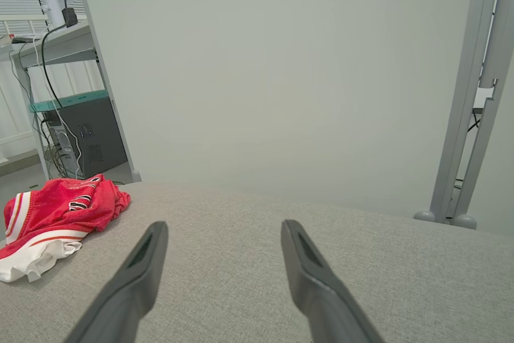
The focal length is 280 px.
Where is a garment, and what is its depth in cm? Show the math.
Position in the image: (52, 220)
Opposite edges: (26, 192), (71, 254)
Apparent span = √((71 - 26)² + (254 - 192)²) = 77 px
True span ≈ 10.6 cm
Distance from the camera = focal length · true span / apparent span = 280 · 10.6 / 77 = 38.5 cm
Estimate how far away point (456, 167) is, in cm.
52.0
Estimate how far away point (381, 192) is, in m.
0.610
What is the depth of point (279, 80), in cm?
64.6
